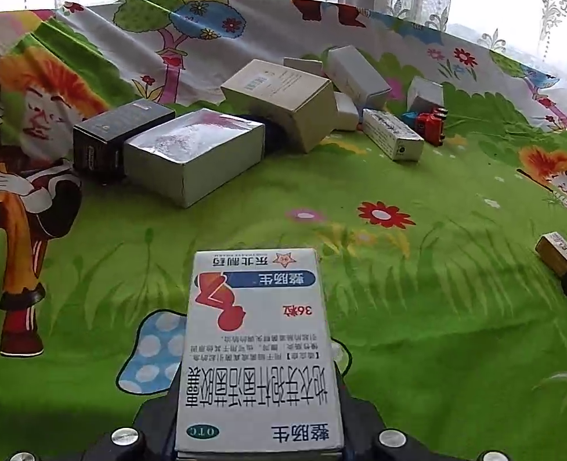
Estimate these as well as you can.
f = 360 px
- At what distance from the camera does the white rectangular cardboard medicine box @ [259, 349] appear? Measure in centimeters. Round it. Write numbers in words.
- nine centimetres
- Give me the range from the camera to point [66, 150]. Measure in centimeters. Round it. Write numbers in words.
- twenty-four centimetres
- Estimate the camera's range to point [183, 226]. Measure in centimeters. Round it. Write numbers in words.
- twenty-two centimetres
- Which one's further back, point [190, 356] or point [0, 256]?
- point [0, 256]
